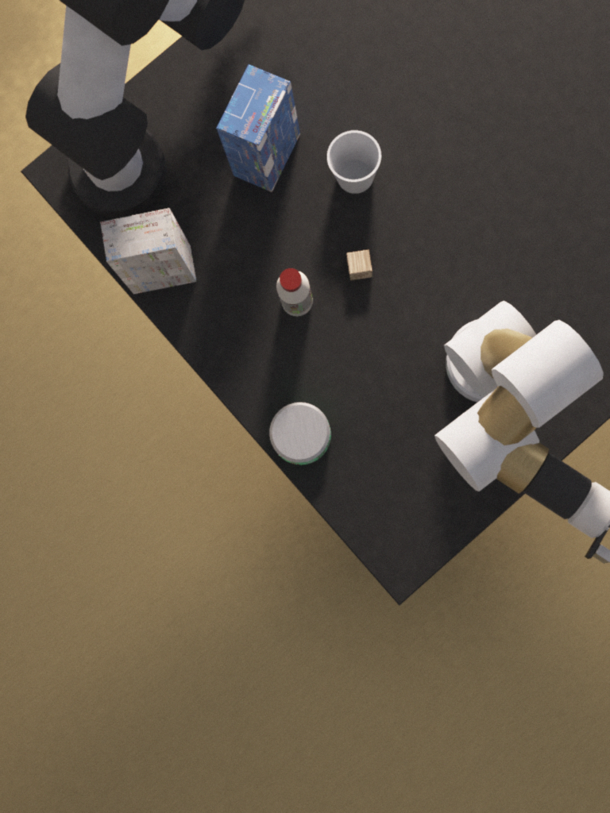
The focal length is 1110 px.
Range to the can at pixel x=300, y=433?

1.56 metres.

Please verify whether the lens is less than 2.1 metres from the cube at pixel x=359, y=264. (yes/no)

Yes.

How far apart are the bottle at pixel x=294, y=292 and the can at pixel x=300, y=433 in real space, point to point?

0.20 metres.

Find the distance between the bottle at pixel x=294, y=292 and the camera.

1.53 metres.

What depth does the camera see the box at pixel x=260, y=128 at?

1.49 metres.

Estimate depth: the surface at x=529, y=410.

1.32 metres.

